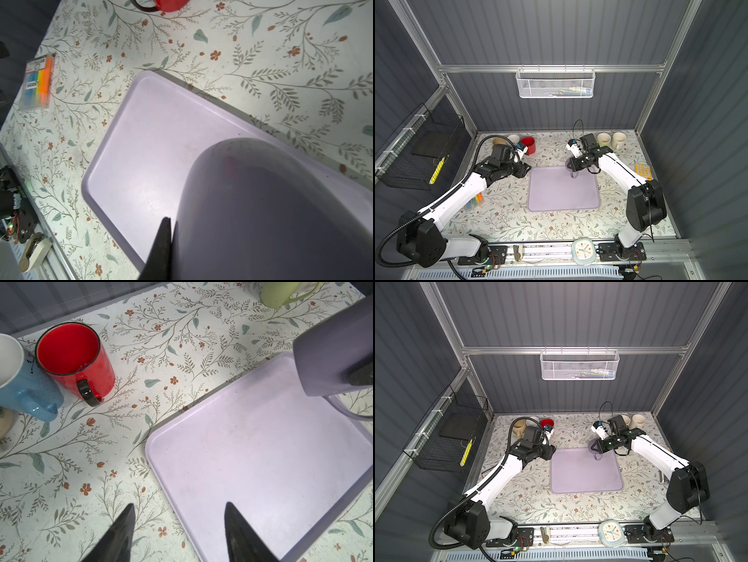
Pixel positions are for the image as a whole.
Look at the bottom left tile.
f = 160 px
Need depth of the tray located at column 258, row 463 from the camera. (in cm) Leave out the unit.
28.4
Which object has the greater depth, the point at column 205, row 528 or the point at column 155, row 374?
point at column 155, row 374
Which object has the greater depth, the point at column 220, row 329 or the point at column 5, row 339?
point at column 220, row 329
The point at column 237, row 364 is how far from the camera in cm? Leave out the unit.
34.7
